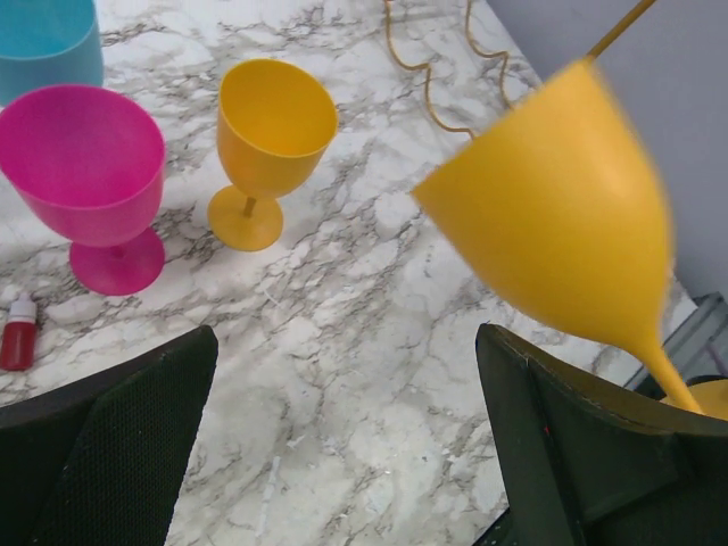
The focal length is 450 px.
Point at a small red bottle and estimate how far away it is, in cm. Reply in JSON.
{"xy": [21, 337], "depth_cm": 32.9}
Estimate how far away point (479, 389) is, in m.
0.483
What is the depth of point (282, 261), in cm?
44.7
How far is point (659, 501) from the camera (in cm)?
6.1
